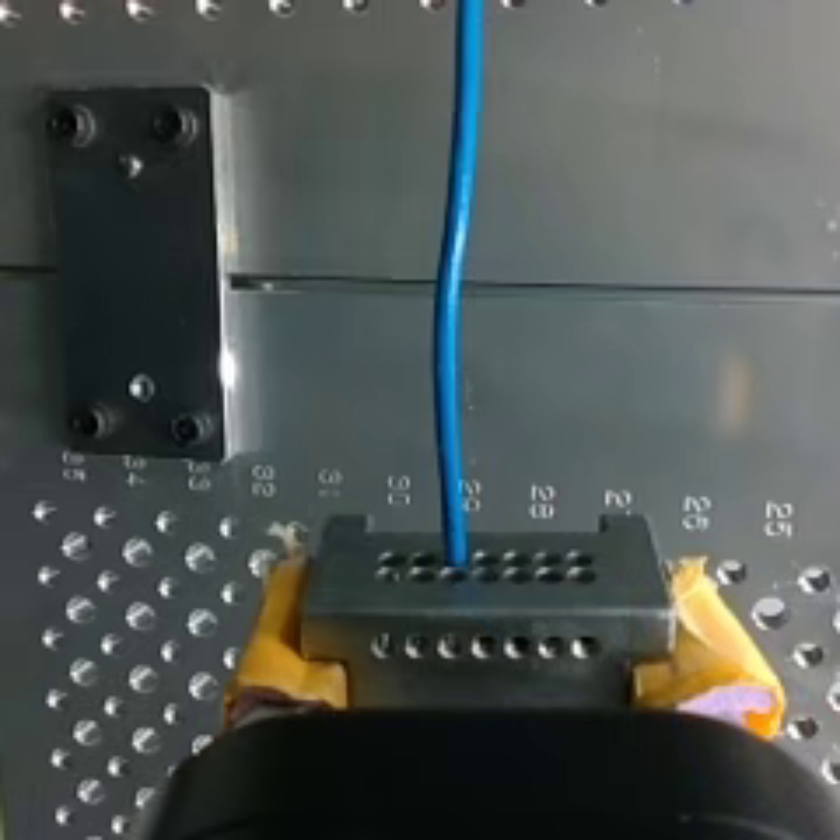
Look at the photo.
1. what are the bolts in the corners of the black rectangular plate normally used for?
they're used to fasten the plate firmly to the surface under it.
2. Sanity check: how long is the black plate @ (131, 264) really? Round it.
10 cm or so.
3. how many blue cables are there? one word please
one
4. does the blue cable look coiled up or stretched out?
it's stretched out, with just a slight bend in it.
